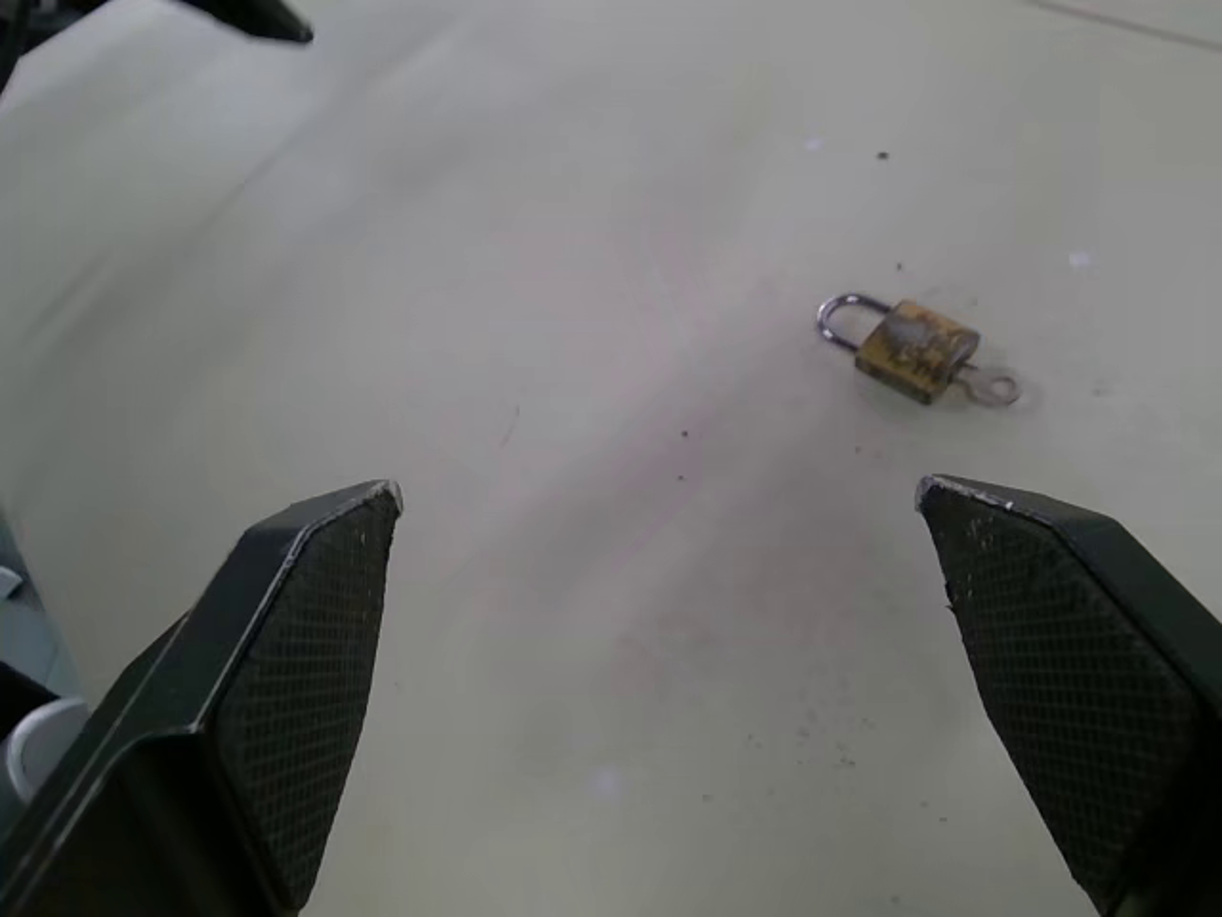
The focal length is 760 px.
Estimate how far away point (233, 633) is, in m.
0.062
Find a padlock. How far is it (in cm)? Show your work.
Pixel: (919, 352)
Opposite edges: (822, 307), (1016, 398)
Size in the image = sqrt((1016 - 822)^2 + (398 - 307)^2) = 214 px
Actual size: about 5.6 cm
Depth = focal length * actual size / size in the image = 760 * 5.6 / 214 = 19.9 cm
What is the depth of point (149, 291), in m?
0.320
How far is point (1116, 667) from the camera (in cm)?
6.5
